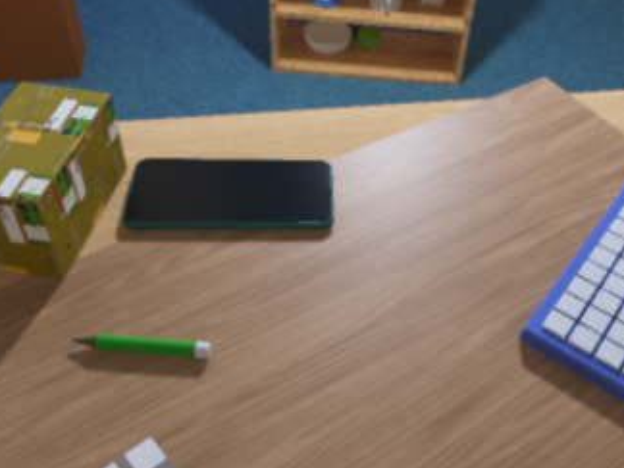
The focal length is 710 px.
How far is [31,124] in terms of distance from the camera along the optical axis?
505 mm

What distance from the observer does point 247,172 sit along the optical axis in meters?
0.57

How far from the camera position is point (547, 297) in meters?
0.48

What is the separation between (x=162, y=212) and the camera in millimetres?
540

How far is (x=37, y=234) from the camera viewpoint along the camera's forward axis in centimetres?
47.6

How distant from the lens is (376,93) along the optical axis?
2.05 m

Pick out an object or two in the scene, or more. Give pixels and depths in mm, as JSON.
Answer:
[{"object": "box", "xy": [33, 180], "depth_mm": 466}, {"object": "pen", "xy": [147, 345], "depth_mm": 460}, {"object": "phone", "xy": [230, 195], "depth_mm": 554}]
